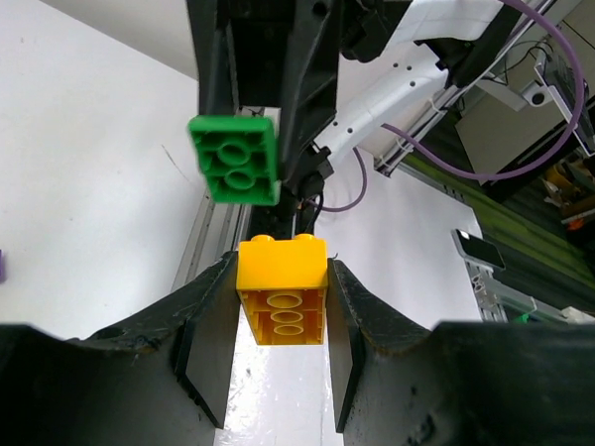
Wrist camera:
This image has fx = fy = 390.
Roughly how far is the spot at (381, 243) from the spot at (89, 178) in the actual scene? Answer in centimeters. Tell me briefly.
Straight line: 49.5 centimetres.
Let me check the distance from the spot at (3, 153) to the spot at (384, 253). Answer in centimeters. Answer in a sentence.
It comes to 58.9 centimetres.
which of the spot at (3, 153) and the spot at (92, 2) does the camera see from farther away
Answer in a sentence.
The spot at (92, 2) is more distant.
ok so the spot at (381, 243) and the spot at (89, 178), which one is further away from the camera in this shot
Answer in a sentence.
The spot at (381, 243) is more distant.
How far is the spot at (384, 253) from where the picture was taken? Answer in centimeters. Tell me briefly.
About 71.8 centimetres from the camera.
